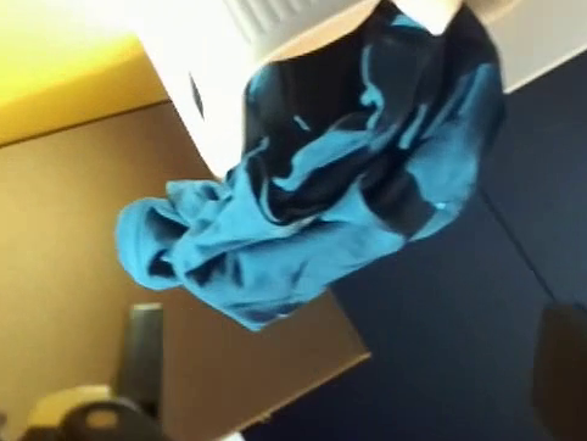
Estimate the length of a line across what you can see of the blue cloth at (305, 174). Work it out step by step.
Actual size ≈ 22.3 cm
Opposite edges: (130, 273), (497, 67)
Size in the image = √((497 − 130)² + (273 − 67)²) = 421 px
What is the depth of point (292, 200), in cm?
40.6
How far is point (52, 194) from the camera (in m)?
0.673
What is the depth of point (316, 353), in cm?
72.2
